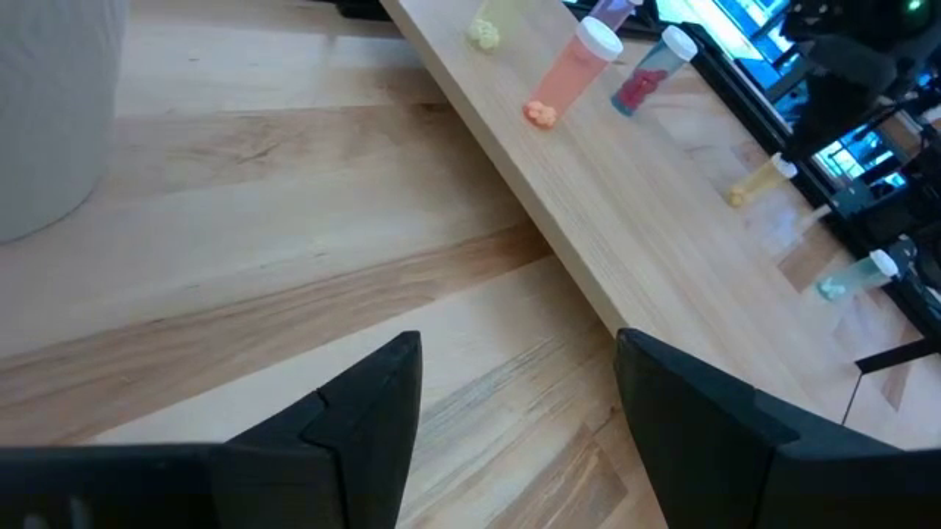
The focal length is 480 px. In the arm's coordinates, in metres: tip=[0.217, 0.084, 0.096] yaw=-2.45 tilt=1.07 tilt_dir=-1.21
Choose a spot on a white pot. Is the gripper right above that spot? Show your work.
White pot: at (61, 34)
Spot straight below the gripper: (357, 459)
Gap right in the picture ≈ -0.123 m
Gap up in the picture ≈ 0.079 m
Picture right, in the arm's axes = (cos(yaw), sin(yaw)) = (cos(-2.45), sin(-2.45)) = (-0.770, -0.638)
Picture up, in the arm's axes = (-sin(yaw), cos(yaw)) = (0.638, -0.770)
Move = gap right × picture right + gap up × picture up = -0.123 × (-0.770, -0.638) + 0.079 × (0.638, -0.770) = (0.145, 0.018) m
Target = tip + move = (0.217, 0.084) + (0.145, 0.018) = (0.362, 0.102) m
Length of the move = √(0.145² + 0.018²) = 0.146 m
Lined up (within 0.02 m)? 0.146 ≥ 0.02, so no
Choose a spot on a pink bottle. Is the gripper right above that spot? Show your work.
Pink bottle: at (596, 46)
Spot straight below the gripper: (357, 459)
Gap right in the picture ≈ 0.064 m
Gap up in the picture ≈ 0.193 m
Picture right, in the arm's axes = (cos(yaw), sin(yaw)) = (cos(-2.45), sin(-2.45)) = (-0.770, -0.638)
Picture up, in the arm's axes = (-sin(yaw), cos(yaw)) = (0.638, -0.770)
Move = gap right × picture right + gap up × picture up = 0.064 × (-0.770, -0.638) + 0.193 × (0.638, -0.770) = (0.074, -0.189) m
Target = tip + move = (0.217, 0.084) + (0.074, -0.189) = (0.291, -0.105) m
Length of the move = √(0.074² + (-0.189)²) = 0.203 m
Lined up (within 0.02 m)? 0.203 ≥ 0.02, so no
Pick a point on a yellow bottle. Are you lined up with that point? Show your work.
Yellow bottle: at (780, 169)
Spot straight below the gripper: (357, 459)
Gap right in the picture ≈ 0.341 m
Gap up in the picture ≈ 0.288 m
Picture right, in the arm's axes = (cos(yaw), sin(yaw)) = (cos(-2.45), sin(-2.45)) = (-0.770, -0.638)
Picture up, in the arm's axes = (-sin(yaw), cos(yaw)) = (0.638, -0.770)
Move = gap right × picture right + gap up × picture up = 0.341 × (-0.770, -0.638) + 0.288 × (0.638, -0.770) = (-0.079, -0.439) m
Target = tip + move = (0.217, 0.084) + (-0.079, -0.439) = (0.138, -0.355) m
Length of the move = √((-0.079)² + (-0.439)²) = 0.446 m
Lined up (within 0.02 m)? 0.446 ≥ 0.02, so no
